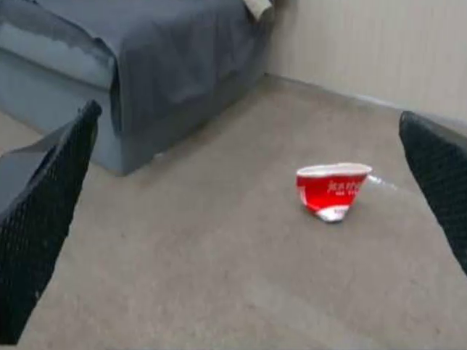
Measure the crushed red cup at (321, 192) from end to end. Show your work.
Actual span ≈ 12.7 cm
Edges: (298, 192), (358, 192)
Span in pixels = 358 - 298 = 60 px
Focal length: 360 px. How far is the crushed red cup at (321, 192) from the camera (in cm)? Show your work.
Depth = focal length * actual span / span in pixels = 360 * 12.7 / 60 = 76.2 cm
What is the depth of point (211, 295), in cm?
59.3
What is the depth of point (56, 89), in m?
0.91
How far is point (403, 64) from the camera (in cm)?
114.5
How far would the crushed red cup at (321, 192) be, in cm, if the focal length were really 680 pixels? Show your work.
Depth = focal length * actual span / span in pixels = 680 * 12.7 / 60 = 143.9 cm
